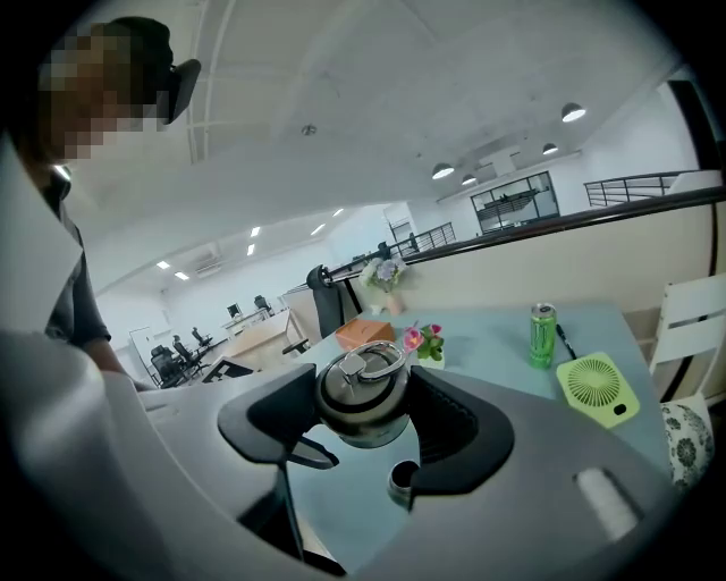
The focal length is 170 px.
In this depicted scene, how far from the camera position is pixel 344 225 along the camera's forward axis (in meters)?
6.002

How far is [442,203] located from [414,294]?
673.1cm

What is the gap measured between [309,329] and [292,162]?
2.773 m

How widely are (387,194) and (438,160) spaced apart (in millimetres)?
2273

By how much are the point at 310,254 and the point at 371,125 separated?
4618 millimetres

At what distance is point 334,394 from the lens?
8.9cm

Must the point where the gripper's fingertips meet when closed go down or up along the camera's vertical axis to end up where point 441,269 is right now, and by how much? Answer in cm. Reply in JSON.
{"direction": "up", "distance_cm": 10.7}

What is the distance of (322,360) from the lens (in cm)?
71.3

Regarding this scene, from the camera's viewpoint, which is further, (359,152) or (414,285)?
(359,152)

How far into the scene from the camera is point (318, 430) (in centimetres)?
35.9

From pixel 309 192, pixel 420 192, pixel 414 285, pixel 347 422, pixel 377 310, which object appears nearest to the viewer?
pixel 347 422

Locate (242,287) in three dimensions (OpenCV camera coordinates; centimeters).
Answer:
(-421.0, 19.4, 515.8)

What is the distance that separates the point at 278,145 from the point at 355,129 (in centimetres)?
148.8

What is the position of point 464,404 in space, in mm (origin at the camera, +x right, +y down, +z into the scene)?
(43, 53, 58)

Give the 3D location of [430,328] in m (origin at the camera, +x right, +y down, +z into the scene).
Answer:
(0.171, 0.119, 0.412)

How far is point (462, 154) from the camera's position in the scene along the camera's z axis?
13.665ft

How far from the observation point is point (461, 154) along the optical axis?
4.162m

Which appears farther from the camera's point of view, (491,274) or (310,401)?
(491,274)

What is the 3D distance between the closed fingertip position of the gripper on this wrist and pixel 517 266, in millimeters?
661

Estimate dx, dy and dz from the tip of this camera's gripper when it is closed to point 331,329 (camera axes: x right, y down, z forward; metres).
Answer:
(-0.222, 0.287, 1.071)

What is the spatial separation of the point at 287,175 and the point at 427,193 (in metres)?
4.339

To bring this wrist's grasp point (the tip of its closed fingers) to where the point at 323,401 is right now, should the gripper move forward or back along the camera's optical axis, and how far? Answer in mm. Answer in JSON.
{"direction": "back", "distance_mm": 19}

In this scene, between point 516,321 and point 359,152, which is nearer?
point 516,321

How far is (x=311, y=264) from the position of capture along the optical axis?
20.292ft

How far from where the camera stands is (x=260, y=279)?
549.5 centimetres

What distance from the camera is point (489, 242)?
52.1cm

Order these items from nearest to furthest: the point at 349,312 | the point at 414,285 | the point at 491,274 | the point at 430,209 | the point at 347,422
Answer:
the point at 347,422 < the point at 491,274 < the point at 414,285 < the point at 349,312 < the point at 430,209
